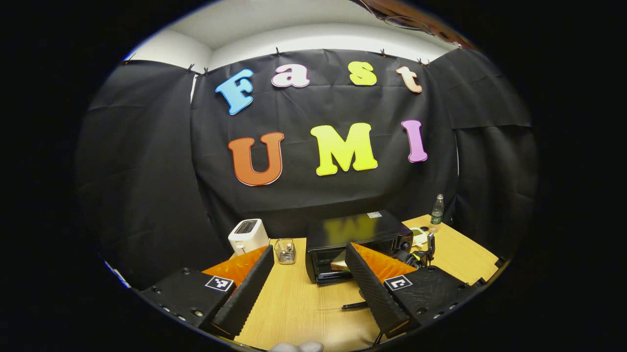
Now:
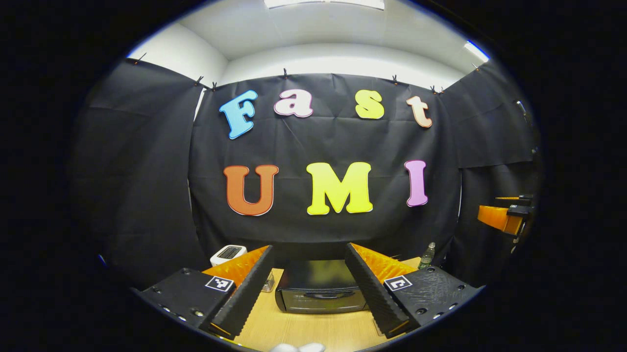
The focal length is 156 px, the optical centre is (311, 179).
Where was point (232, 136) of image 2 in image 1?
[232, 112]
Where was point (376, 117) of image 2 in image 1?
[370, 83]
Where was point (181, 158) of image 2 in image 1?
[183, 140]
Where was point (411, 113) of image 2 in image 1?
[401, 80]
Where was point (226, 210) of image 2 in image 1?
[234, 184]
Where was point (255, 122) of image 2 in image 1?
[254, 96]
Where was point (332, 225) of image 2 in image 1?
[342, 184]
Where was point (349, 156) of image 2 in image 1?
[349, 118]
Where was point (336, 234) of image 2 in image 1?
[347, 194]
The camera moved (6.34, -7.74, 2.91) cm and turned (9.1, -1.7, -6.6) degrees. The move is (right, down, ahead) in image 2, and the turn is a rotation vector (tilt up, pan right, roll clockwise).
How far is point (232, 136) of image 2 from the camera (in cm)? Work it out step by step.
In image 1: (232, 112)
Lens distortion: too large to triangulate
Depth by eye ≈ 72.7 cm
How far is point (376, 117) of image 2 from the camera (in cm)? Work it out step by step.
In image 1: (370, 83)
Lens distortion: too large to triangulate
Depth by eye ≈ 73.2 cm
